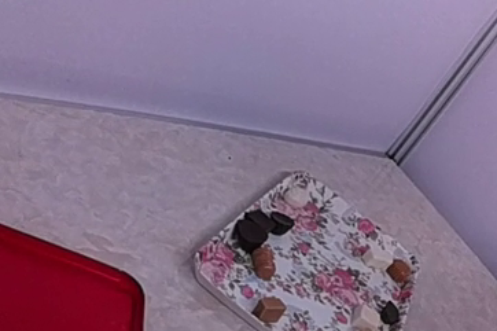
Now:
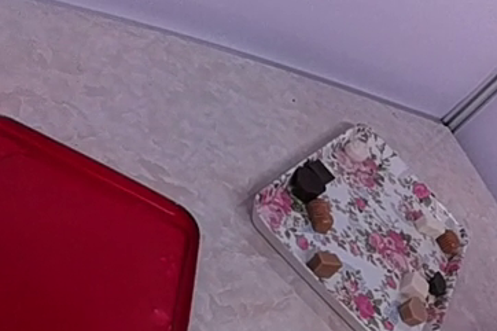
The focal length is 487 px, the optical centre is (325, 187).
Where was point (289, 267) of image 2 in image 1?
[235, 316]
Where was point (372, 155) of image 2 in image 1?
[313, 199]
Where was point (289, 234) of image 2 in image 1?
[233, 285]
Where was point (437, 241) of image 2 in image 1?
[387, 271]
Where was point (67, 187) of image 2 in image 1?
[18, 266]
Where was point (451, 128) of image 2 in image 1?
[396, 160]
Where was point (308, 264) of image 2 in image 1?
[253, 311]
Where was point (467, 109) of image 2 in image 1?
[411, 136]
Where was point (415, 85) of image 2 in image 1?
[352, 124]
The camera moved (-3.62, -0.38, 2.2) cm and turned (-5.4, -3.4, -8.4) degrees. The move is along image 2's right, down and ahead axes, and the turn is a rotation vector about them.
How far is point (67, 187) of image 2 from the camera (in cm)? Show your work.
Same point in image 1: (18, 266)
Lens distortion: too large to triangulate
Estimated depth ≈ 30.3 cm
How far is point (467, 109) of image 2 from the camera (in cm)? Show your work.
Same point in image 1: (411, 136)
Lens distortion: too large to triangulate
Estimated depth ≈ 96.9 cm
